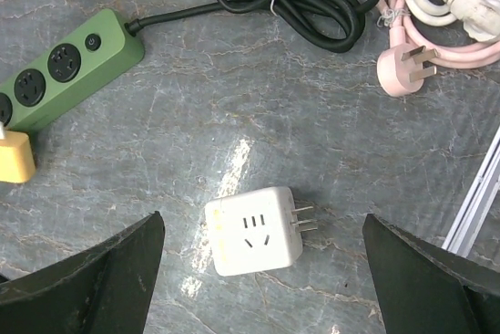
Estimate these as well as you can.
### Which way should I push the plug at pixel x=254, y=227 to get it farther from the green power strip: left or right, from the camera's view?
Right

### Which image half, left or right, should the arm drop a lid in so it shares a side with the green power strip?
Left

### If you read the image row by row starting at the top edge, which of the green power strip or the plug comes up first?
The green power strip

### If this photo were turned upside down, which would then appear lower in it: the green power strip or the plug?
The green power strip

